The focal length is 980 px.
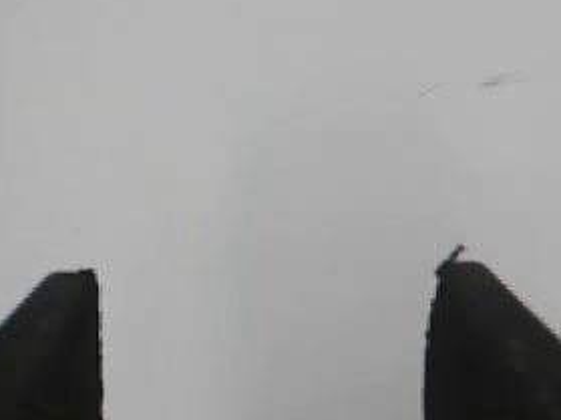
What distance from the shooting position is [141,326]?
350mm

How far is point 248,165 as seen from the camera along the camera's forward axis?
38.0 centimetres

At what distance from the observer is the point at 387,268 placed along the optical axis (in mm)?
359

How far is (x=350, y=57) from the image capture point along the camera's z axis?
0.403 metres

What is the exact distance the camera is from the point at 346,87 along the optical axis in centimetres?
39.6

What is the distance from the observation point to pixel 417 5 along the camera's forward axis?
1.362ft

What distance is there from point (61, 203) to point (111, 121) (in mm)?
40

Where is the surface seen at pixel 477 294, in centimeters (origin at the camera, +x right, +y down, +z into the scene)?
(2.2, 0.9, 10.9)

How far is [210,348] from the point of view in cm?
34.6

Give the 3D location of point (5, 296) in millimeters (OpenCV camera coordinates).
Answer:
(-98, 31, 356)

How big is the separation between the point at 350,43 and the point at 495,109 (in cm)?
6.5

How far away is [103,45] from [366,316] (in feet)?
0.522

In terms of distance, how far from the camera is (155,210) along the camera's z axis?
1.219 feet

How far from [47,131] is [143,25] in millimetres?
63

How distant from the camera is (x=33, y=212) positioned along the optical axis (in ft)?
1.219

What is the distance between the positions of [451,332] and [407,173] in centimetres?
27.2

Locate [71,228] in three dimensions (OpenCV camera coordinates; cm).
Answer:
(-7.8, 0.7, 36.8)
